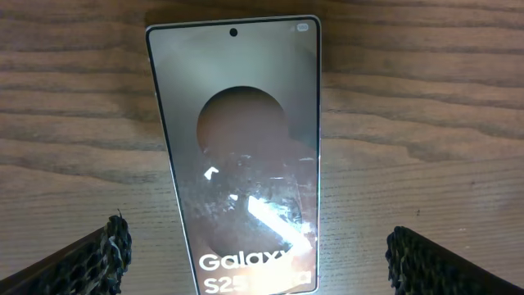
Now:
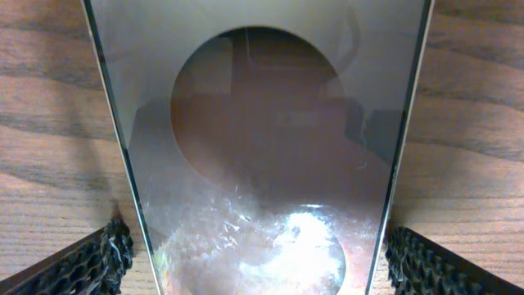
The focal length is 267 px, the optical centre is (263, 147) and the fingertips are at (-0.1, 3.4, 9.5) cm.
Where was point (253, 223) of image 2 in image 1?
[244, 192]
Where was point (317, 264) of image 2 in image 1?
[283, 216]
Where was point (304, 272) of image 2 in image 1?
[276, 223]
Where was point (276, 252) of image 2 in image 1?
[258, 210]
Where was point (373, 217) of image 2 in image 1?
[312, 182]
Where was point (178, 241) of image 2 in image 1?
[199, 210]
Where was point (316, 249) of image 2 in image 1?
[282, 206]
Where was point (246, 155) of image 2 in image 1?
[237, 152]
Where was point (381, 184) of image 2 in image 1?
[314, 162]
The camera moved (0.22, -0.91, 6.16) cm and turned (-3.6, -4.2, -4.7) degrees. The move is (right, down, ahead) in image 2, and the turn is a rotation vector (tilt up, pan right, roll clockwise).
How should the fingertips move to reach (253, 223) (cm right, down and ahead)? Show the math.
Match in image 1: (244, 192)
Lens distortion: small
Corrected for the turn = (244, 192) rotated by (3.6, 4.2, 4.7) degrees = (261, 174)
Shift in y = 174 - 223 = -49 px
Pixels from centre = 174 - 147 = 27 px
Depth = (focal length * move down - pixels from centre * move ahead) / shift = (267 * (-0.91) - 27 * 6.16) / (-49) = (-242.97 - 166.32) / (-49) = -409.29 / (-49) = 8.4 cm
Right of the camera = (x - centre x) * depth / focal length = (253 - 263) * 8.4 / 267 = -0.3 cm
Down from the camera = (y - centre y) * depth / focal length = (223 - 147) * 8.4 / 267 = 2.4 cm
Offset = (right, down, depth) - fingertips = (-0.3, 2.4, 8.4) - (-0.1, 3.4, 9.5) = (-0.2, -1.0, -1.1) cm
Is that point where the fingertips would close? maybe
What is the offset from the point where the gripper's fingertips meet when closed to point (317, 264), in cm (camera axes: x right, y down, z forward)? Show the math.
Match in image 1: (283, 216)
Lens distortion: small
Corrected for the turn = (283, 216) rotated by (3.6, 4.2, 4.7) degrees = (297, 201)
Shift in y = 201 - 264 = -63 px
Pixels from centre = 201 - 147 = 54 px
Depth = (focal length * move down - pixels from centre * move ahead) / shift = (267 * (-0.91) - 54 * 6.16) / (-63) = (-242.97 - 332.64) / (-63) = -575.61 / (-63) = 9.1 cm
Right of the camera = (x - centre x) * depth / focal length = (317 - 263) * 9.1 / 267 = 1.8 cm
Down from the camera = (y - centre y) * depth / focal length = (264 - 147) * 9.1 / 267 = 4.0 cm
Offset = (right, down, depth) - fingertips = (1.8, 4.0, 9.1) - (-0.1, 3.4, 9.5) = (1.9, 0.6, -0.4) cm
Is that point where the fingertips would close? yes
